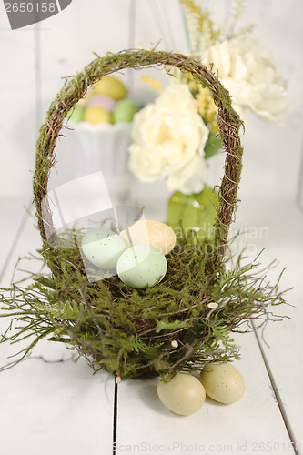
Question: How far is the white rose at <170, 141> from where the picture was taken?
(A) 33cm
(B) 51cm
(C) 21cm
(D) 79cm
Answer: D

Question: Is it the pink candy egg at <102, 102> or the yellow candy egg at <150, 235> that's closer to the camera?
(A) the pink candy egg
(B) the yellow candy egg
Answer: B

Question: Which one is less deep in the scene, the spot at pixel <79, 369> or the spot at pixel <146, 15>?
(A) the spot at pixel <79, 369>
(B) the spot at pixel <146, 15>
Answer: A

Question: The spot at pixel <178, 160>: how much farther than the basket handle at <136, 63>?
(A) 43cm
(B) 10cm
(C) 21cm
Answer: C

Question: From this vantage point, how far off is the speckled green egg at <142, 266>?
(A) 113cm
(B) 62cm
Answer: B

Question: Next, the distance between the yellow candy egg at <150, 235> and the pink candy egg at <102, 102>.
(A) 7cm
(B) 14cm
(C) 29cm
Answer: C

